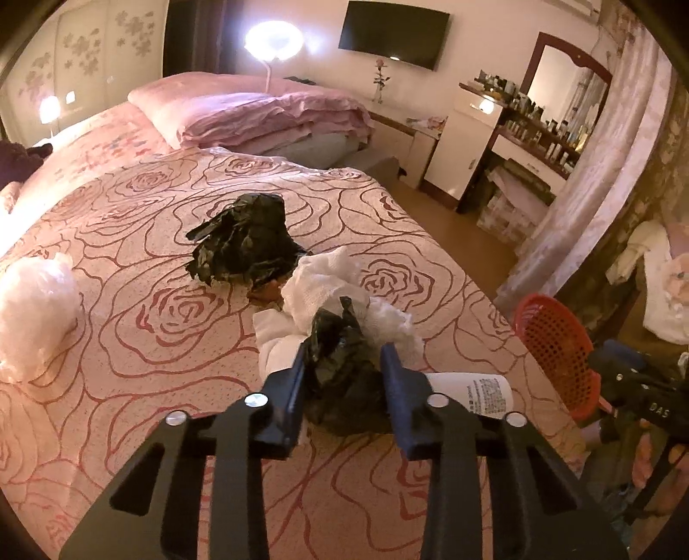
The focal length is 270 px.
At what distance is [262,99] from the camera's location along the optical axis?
0.673 metres

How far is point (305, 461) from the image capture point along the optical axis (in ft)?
0.385

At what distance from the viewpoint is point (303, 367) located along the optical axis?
0.098m

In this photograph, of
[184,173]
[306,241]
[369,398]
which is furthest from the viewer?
[184,173]

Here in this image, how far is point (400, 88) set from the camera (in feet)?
5.366

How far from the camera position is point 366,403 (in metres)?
0.103

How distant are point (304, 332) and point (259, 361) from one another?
3.2cm

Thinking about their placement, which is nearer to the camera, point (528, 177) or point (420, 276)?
point (420, 276)

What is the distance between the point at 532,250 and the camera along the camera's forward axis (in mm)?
878

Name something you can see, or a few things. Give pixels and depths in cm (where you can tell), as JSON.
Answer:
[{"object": "curtain", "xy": [603, 181]}, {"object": "dressing table", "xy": [530, 142], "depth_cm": 114.5}, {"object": "rose-patterned bed", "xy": [151, 301], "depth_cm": 15.2}, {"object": "crumpled black plastic bag", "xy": [345, 379], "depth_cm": 10.4}, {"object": "white bottle", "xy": [474, 394], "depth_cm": 14.1}, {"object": "white plastic bag", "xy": [35, 310]}]

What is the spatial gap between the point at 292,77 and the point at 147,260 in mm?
2817

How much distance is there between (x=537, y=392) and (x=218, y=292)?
0.269 metres

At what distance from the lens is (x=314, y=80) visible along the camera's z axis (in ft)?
6.669

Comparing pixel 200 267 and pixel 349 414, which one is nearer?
pixel 349 414

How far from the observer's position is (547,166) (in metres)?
1.010

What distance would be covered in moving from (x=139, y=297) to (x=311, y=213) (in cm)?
17.5

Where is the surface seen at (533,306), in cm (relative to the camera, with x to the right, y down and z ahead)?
(29.6, 3.1, 33.9)

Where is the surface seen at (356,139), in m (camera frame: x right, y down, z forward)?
(0.056, -0.668, 1.077)
